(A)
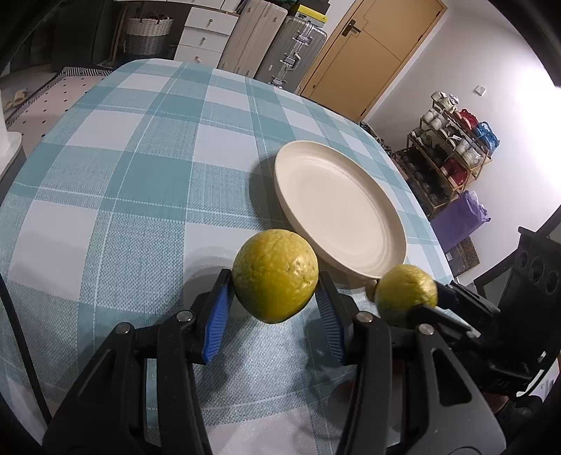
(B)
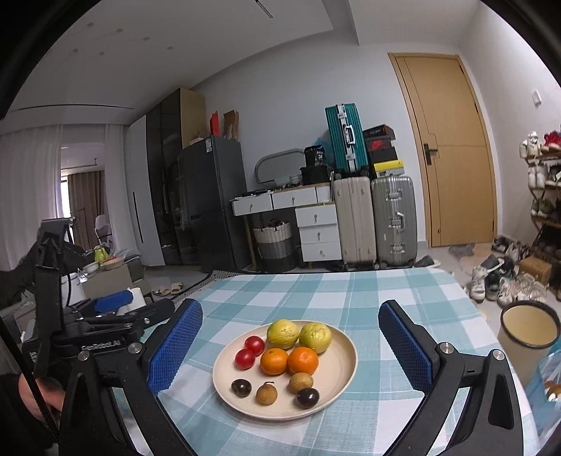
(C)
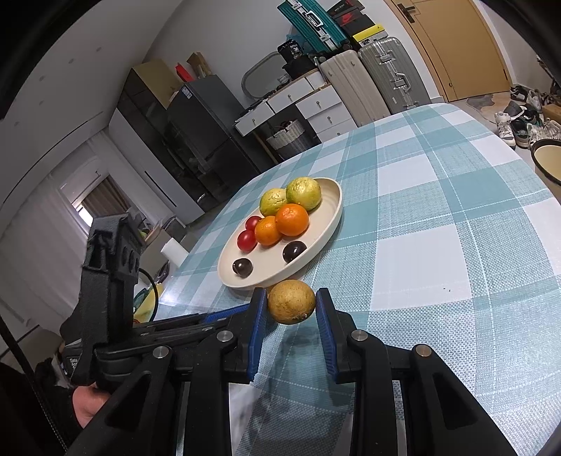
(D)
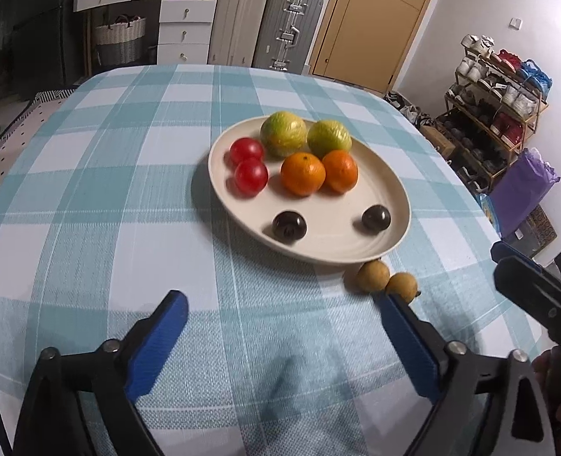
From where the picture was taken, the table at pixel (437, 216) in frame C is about 160 mm away.
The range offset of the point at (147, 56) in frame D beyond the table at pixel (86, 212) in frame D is 1080 mm.
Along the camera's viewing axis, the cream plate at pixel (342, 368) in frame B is 246 mm out.
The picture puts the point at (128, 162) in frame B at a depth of 2458 mm.
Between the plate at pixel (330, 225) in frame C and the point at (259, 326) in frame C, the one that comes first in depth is the point at (259, 326) in frame C.
